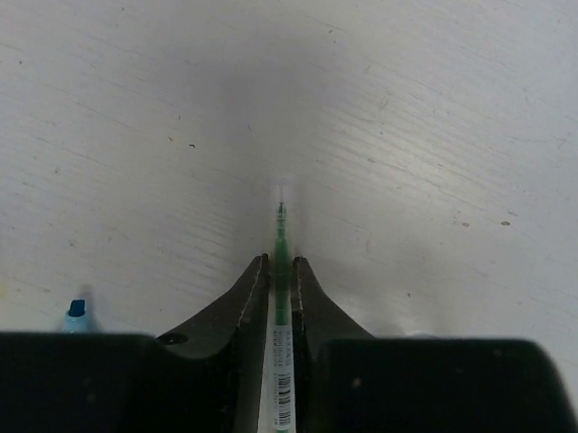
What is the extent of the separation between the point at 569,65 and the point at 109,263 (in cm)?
17.8

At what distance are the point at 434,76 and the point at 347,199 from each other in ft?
0.168

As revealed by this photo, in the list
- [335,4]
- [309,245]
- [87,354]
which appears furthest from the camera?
[309,245]

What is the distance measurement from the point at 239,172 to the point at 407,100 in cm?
6.3

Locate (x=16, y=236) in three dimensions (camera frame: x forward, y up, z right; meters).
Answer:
(0.148, -0.007, -0.101)

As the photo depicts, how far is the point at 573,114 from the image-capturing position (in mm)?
136

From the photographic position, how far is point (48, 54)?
13.3 centimetres

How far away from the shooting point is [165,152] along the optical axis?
140 millimetres

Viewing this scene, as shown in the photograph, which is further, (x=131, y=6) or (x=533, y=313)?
(x=533, y=313)

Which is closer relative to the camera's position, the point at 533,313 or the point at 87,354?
the point at 87,354

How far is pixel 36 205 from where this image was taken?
5.72 inches

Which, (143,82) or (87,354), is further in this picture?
(143,82)

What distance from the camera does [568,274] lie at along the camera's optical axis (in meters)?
0.151

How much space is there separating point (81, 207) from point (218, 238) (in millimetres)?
51

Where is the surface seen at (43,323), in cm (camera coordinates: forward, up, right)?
(15.7, -4.2, -9.7)

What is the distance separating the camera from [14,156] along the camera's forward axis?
141 millimetres

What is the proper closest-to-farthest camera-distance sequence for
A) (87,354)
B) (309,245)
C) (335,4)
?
(87,354) < (335,4) < (309,245)

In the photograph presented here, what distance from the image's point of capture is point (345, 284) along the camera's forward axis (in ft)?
0.499

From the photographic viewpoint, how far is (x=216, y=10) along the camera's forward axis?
0.422 ft

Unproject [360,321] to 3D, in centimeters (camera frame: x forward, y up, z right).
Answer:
(15.6, -4.2, 2.9)

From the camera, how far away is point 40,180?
14.3 cm

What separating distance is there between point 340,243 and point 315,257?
1.1cm

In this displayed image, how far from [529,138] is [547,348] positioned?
0.288 ft
